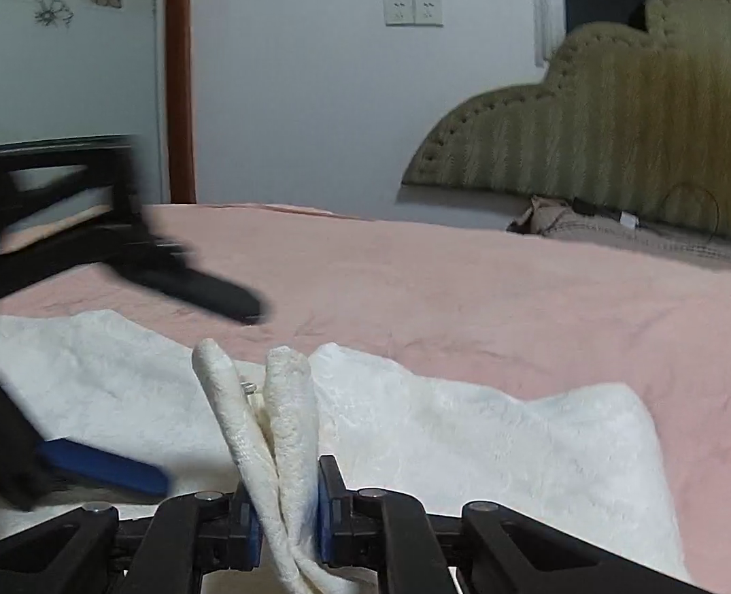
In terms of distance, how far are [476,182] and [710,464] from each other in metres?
1.338

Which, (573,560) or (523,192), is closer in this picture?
(573,560)

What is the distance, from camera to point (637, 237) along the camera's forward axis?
1202 mm

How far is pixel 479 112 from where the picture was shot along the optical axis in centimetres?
144.8

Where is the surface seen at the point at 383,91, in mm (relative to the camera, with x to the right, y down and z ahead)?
(72, -657, 1537)

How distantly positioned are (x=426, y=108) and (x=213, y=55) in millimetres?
779

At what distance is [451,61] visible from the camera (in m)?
1.457

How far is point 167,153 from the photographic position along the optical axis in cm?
170.5

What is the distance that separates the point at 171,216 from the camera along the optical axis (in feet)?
2.418

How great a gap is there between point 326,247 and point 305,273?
107mm

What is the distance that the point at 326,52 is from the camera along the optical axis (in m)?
1.541

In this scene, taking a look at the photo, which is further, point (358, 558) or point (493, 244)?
point (493, 244)

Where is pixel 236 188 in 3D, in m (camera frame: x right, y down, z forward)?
(-0.455, -0.397, 1.766)

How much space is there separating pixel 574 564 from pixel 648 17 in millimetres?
1692

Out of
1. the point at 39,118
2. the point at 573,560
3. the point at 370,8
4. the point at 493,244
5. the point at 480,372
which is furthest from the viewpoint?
the point at 370,8

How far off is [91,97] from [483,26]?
47.50 inches

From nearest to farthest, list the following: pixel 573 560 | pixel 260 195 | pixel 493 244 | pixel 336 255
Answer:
pixel 573 560 → pixel 336 255 → pixel 493 244 → pixel 260 195

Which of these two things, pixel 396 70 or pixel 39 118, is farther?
pixel 396 70

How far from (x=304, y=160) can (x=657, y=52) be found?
48.14 inches

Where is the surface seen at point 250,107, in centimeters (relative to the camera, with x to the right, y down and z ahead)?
(-38.0, -67.0, 165.8)

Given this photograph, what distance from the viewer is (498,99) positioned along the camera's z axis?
4.656 ft

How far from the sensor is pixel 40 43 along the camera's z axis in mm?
1031

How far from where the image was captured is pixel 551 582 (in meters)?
0.061
